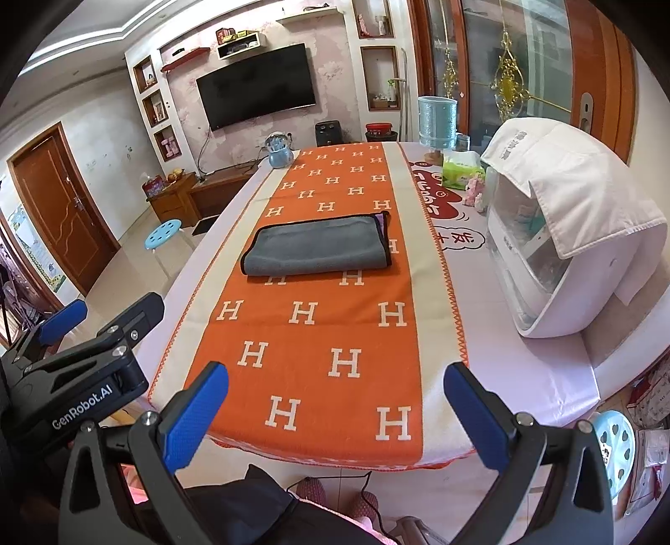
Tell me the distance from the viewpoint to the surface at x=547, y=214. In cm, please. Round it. Approximately 19 cm.
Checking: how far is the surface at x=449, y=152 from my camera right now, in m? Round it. It's roughly 0.66 m from the lens.
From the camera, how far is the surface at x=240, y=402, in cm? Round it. Approximately 33 cm.
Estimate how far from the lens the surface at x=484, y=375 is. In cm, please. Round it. Roughly 31 cm from the viewpoint.
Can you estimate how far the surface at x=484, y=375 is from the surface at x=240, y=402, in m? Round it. Around 0.36 m, point to point.
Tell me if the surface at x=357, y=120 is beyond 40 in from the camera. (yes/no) yes
